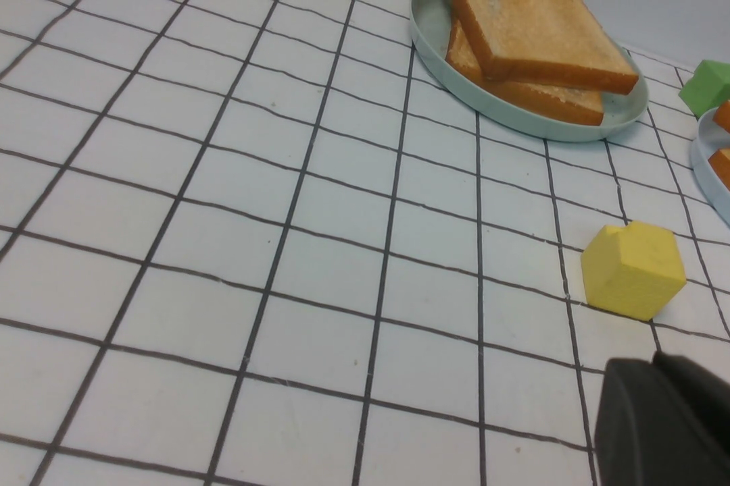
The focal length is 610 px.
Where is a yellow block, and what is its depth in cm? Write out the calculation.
Position in the image: (632, 271)
Endpoints: (582, 254), (685, 284)
Size in pixels = sqrt((685 - 582)**2 + (284 - 254)**2) = 107 px
Physical size ~ 5.3 cm
Depth = focal length * physical size / size in pixels = 610 * 5.3 / 107 = 30.2 cm
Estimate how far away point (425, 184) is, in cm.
33.3
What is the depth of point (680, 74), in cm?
55.2
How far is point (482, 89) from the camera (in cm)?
40.0
